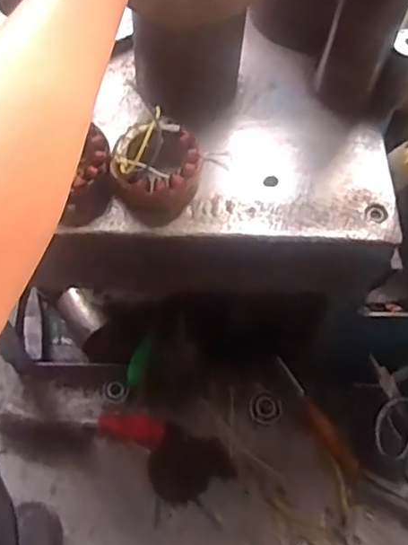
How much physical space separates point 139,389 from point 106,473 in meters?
0.120

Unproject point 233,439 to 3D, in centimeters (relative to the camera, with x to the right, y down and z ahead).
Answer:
(3.9, 23.1, 95.3)

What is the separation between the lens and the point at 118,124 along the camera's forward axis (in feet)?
2.090

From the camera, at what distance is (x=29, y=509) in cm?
86.0

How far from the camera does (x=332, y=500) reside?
36.00 inches

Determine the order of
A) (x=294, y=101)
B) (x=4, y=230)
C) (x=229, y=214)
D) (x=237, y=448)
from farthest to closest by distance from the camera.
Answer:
(x=237, y=448)
(x=294, y=101)
(x=229, y=214)
(x=4, y=230)

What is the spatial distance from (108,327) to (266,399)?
0.252 m

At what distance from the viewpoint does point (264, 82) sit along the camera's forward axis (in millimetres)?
672

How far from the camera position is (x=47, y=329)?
981 mm

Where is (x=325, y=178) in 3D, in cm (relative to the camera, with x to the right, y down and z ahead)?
(12.0, -9.8, 62.6)

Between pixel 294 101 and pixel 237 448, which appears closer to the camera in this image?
pixel 294 101

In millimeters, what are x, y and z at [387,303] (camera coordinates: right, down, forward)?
(214, 29, 764)

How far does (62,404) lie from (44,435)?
48 mm

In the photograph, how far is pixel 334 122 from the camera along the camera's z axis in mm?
658

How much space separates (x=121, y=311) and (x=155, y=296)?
5.5cm

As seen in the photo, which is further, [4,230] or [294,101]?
[294,101]

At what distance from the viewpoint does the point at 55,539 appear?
85.4 centimetres

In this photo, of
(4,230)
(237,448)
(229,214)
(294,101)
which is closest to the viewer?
(4,230)

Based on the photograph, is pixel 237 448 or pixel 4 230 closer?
pixel 4 230

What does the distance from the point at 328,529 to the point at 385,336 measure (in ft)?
0.878

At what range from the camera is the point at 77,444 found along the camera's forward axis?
923 millimetres

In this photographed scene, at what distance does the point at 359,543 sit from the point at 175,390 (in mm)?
305

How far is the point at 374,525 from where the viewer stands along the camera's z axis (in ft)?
2.969
